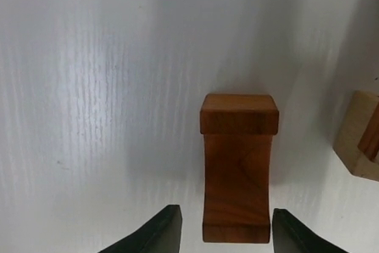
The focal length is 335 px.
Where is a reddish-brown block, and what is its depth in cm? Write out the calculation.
Location: (236, 168)
Opposite edges: (236, 242), (239, 94)
Size in the image = √((239 - 236)² + (242 - 94)²) = 148 px
Physical size ≈ 6.4 cm
Distance = focal length × physical size / size in the image = 335 × 6.4 / 148 = 14.5 cm
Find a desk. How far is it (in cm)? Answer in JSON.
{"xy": [80, 87], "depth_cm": 14.9}
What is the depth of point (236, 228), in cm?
14.4
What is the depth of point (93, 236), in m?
0.182
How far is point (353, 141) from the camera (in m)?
0.138
